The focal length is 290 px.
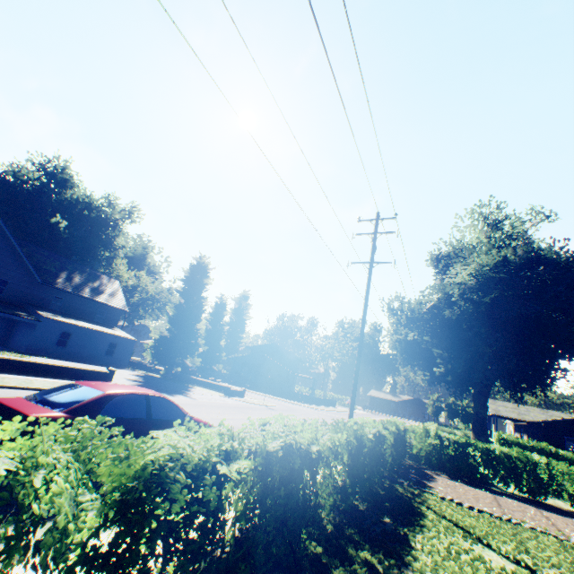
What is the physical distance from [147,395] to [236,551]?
12.6 ft

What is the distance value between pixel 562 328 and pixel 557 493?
65.0ft

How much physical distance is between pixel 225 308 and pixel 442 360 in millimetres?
38242

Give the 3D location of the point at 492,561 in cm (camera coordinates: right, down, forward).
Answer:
(419, 559, 584)

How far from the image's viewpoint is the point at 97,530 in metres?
1.82

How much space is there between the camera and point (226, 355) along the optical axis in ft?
262

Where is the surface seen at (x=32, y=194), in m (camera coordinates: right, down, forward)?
(-37.62, -13.74, 42.47)

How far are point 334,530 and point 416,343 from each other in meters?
33.6

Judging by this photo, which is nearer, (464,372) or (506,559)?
(506,559)

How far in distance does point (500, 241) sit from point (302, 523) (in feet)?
110

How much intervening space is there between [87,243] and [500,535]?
52.8 metres

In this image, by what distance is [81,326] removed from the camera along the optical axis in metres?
29.8

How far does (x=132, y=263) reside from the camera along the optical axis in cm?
7112

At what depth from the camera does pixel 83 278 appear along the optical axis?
36.9 meters

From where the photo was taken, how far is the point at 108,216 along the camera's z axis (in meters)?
47.6

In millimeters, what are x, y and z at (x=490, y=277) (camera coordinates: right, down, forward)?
(16987, -788, 24000)

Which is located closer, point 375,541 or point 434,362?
point 375,541

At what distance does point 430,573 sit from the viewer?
488 cm

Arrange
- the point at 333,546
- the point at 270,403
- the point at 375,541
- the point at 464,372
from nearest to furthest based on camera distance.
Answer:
the point at 333,546 → the point at 375,541 → the point at 464,372 → the point at 270,403

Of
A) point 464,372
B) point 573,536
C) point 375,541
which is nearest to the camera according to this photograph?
point 375,541

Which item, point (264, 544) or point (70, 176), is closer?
point (264, 544)

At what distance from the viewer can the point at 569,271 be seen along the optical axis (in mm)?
26734

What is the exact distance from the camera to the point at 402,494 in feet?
28.7
